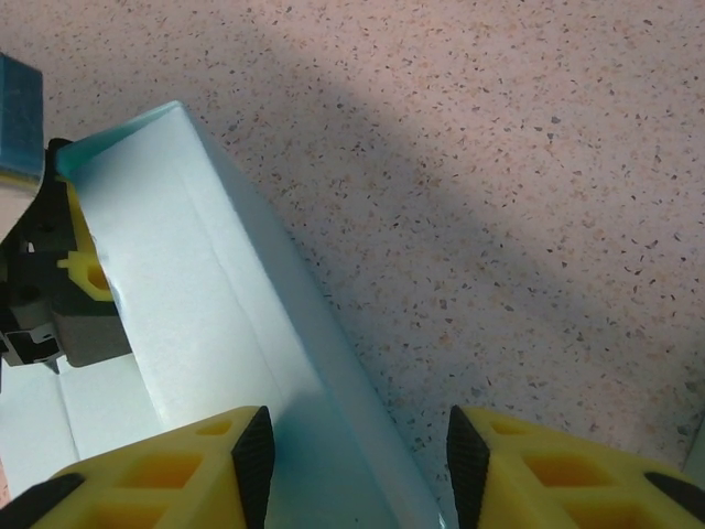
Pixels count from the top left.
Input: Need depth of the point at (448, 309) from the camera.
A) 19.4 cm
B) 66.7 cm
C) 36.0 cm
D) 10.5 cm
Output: A) 19.4 cm
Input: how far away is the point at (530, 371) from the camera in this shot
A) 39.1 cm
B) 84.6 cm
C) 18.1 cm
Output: C) 18.1 cm
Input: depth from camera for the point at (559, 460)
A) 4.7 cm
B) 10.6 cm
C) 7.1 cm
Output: C) 7.1 cm
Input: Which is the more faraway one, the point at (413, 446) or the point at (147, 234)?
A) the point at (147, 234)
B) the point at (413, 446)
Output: B) the point at (413, 446)
